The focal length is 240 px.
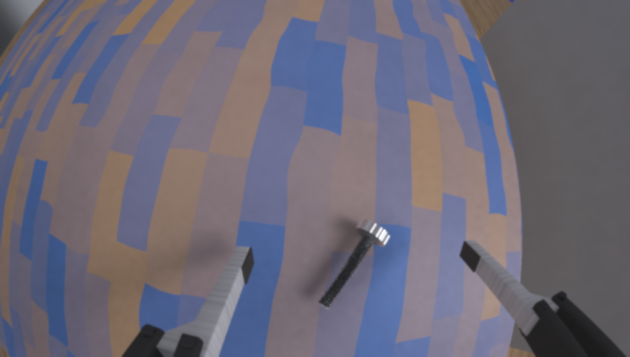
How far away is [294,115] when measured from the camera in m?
0.150

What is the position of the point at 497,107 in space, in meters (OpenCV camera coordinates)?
(0.195, -0.076, 0.194)

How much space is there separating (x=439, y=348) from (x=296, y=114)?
191 mm

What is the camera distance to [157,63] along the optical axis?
0.478ft

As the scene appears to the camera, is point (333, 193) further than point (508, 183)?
No

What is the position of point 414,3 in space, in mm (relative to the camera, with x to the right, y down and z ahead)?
(125, -219, 223)

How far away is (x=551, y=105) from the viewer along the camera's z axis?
0.337m

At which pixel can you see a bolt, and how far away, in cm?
[356, 258], 11.9 cm

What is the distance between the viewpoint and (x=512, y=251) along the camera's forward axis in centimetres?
15.1

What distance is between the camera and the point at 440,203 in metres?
0.150

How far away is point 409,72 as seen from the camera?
0.589ft

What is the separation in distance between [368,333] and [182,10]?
1.002 ft

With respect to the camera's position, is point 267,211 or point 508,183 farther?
point 508,183

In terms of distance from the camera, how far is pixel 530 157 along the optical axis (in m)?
0.407

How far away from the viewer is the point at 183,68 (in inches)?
5.81

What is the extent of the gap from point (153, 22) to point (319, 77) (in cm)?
17.7

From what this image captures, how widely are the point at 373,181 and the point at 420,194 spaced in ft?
0.118

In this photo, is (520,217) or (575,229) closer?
(520,217)
